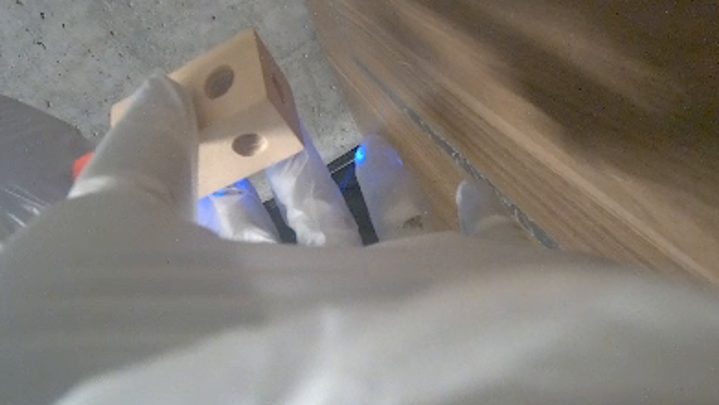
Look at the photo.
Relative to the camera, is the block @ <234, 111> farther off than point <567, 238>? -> no
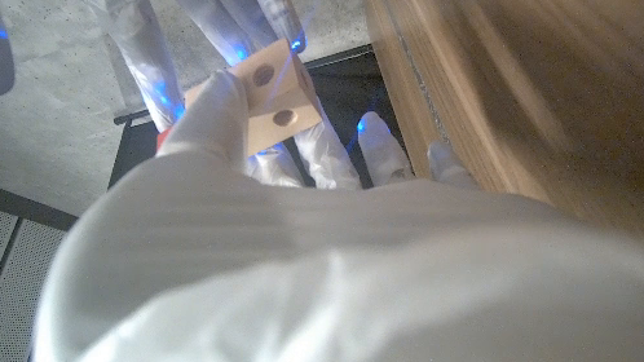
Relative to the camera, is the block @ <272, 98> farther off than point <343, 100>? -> no
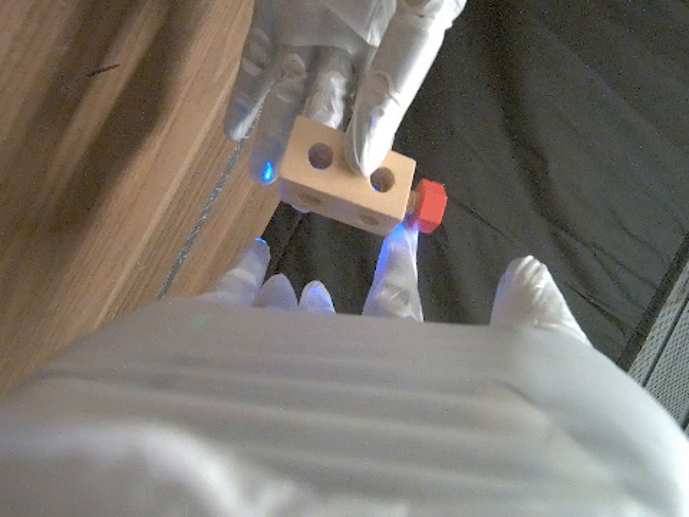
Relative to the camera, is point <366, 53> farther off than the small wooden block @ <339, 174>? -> yes
